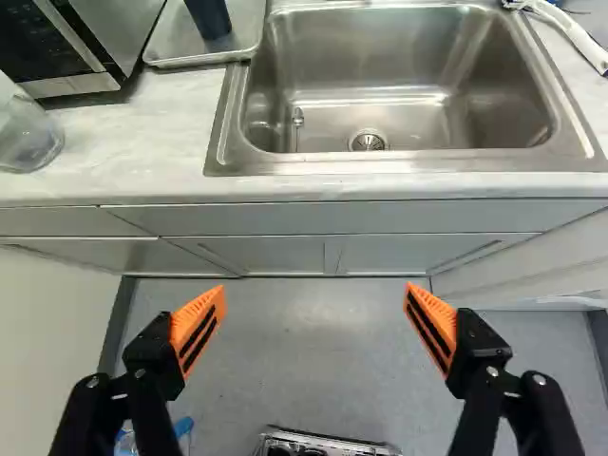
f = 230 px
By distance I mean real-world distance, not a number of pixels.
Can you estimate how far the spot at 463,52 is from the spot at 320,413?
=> 1340 mm
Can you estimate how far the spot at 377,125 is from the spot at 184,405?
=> 1351 mm
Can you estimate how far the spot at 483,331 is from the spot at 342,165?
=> 291 mm
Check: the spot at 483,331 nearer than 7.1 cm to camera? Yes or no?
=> no
